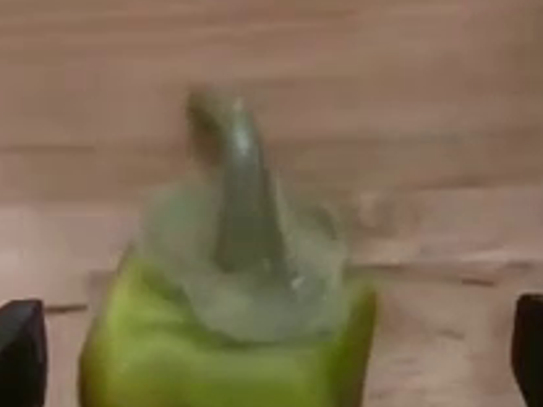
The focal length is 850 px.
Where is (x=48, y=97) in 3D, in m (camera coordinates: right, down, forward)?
(-0.028, -0.013, 0.102)

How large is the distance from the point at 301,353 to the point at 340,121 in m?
0.03

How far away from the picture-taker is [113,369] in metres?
0.10

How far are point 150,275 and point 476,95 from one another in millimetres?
45

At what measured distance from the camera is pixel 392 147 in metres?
0.11

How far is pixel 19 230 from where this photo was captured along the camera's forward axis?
0.11m

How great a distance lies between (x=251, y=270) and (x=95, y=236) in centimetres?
2.5

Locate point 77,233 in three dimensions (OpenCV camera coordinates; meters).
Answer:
(-0.027, 0.004, 0.113)

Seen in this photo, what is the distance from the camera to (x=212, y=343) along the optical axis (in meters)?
0.10

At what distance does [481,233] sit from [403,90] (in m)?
0.02

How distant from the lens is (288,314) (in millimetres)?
102

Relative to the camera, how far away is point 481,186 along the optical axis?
11.0cm

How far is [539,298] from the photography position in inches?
4.07

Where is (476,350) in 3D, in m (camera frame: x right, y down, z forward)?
(0.029, 0.021, 0.125)

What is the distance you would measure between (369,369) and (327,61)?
49mm

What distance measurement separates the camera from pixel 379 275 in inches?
4.59

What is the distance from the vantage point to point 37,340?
9.9 centimetres
